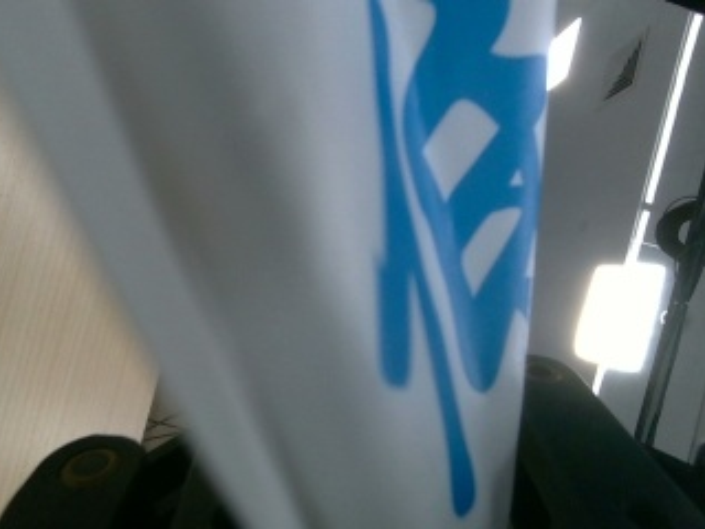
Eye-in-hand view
> Range to pixel (653, 159)?
2.29 m
> Estimate the camera's range to pixel (47, 179).
0.22 m
> Work out how far pixel (595, 195) is from the camera's viewpoint.
2.41 m
> Depth of pixel (131, 380) from the viewer?
0.41 m
> Where along the depth axis is pixel (701, 42), counting from the camera?
2.20 m
> Judging from the image, how far is pixel (595, 195) from pixel (653, 159)?
0.28 m
